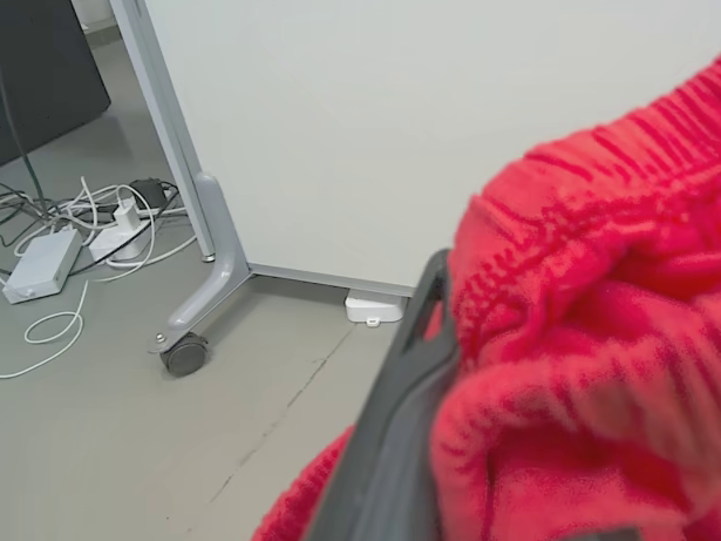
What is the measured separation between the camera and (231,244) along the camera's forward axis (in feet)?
3.240

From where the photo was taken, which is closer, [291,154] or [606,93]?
[606,93]

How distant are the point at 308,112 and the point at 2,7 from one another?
5.141 ft

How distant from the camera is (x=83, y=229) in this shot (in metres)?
1.389

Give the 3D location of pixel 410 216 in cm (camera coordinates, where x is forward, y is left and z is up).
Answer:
(79.1, -6.8, 7.4)

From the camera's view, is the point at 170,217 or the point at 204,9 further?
the point at 170,217

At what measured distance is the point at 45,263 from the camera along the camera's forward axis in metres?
1.277

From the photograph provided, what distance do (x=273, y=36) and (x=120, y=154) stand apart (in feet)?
4.282

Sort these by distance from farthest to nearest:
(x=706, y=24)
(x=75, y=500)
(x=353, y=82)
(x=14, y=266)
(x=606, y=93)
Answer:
(x=14, y=266) > (x=75, y=500) > (x=353, y=82) > (x=606, y=93) > (x=706, y=24)

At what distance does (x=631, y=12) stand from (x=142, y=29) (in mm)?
639

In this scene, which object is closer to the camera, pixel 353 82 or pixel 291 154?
pixel 353 82

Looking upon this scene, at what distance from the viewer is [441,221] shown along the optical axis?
767mm

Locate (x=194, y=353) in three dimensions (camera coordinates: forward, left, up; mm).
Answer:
(928, 244, -123)

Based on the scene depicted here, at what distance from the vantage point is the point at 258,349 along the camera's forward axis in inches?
37.40

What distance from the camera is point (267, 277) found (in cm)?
110.9

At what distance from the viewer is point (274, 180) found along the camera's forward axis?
873 millimetres

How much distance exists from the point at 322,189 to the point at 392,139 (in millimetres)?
151

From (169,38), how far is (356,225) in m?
0.351

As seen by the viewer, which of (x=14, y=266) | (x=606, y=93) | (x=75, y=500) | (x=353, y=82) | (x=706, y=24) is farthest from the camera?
(x=14, y=266)

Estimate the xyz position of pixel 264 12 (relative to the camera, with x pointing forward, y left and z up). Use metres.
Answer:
(0.713, 0.117, 0.314)

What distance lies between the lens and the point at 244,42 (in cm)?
75.4

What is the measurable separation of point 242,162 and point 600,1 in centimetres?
55.4

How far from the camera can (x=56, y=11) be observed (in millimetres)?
2021
